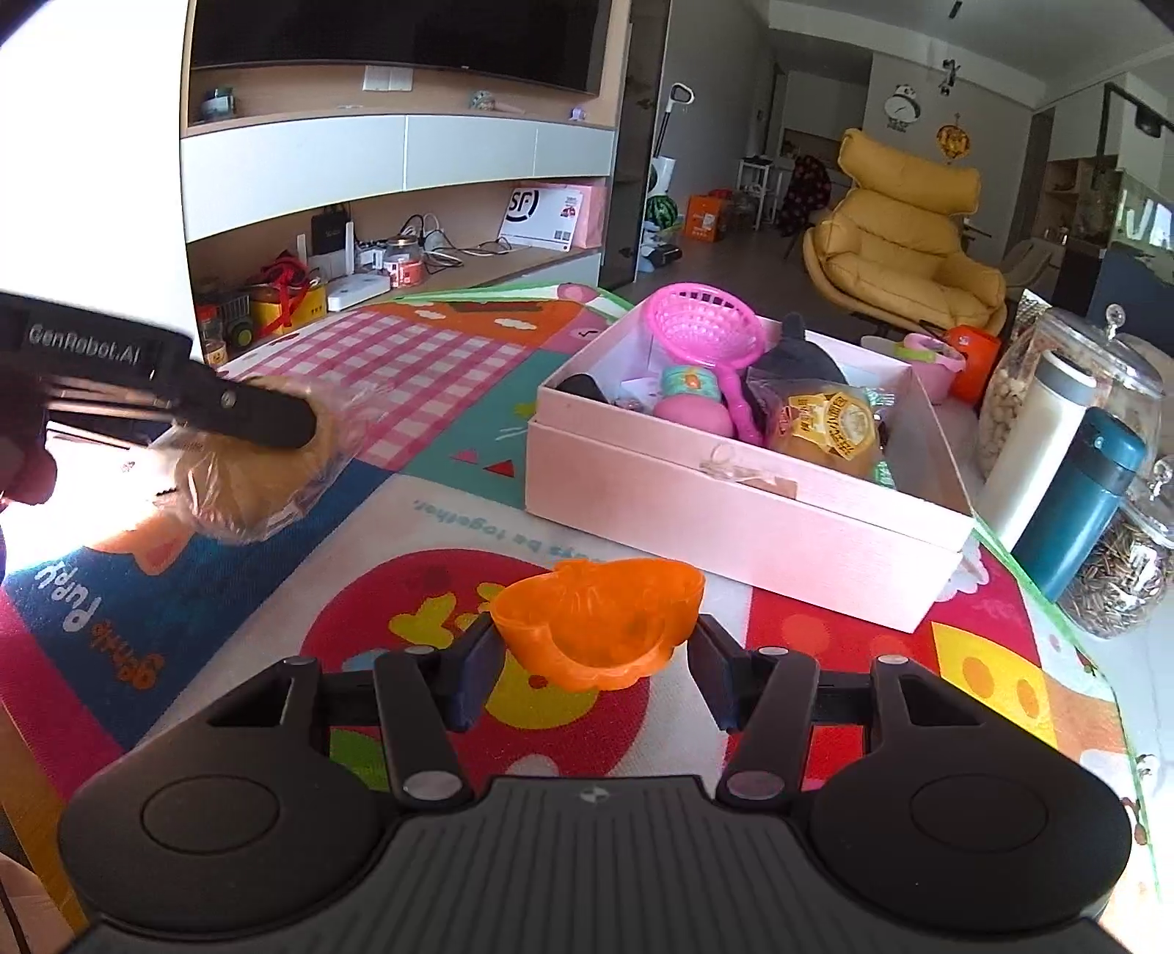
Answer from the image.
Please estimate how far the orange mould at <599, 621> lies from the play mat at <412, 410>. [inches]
10.2

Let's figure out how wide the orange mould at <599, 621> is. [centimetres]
3.0

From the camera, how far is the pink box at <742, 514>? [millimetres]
221

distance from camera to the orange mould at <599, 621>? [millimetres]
119

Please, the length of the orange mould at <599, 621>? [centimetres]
4.5

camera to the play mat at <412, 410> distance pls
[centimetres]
33.4

